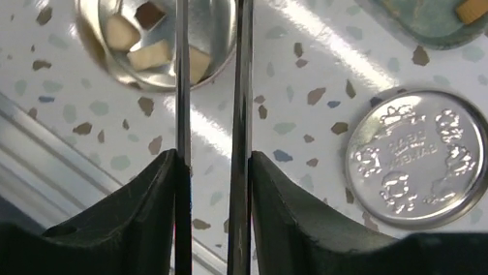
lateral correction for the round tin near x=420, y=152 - right
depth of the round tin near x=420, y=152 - 14 inches
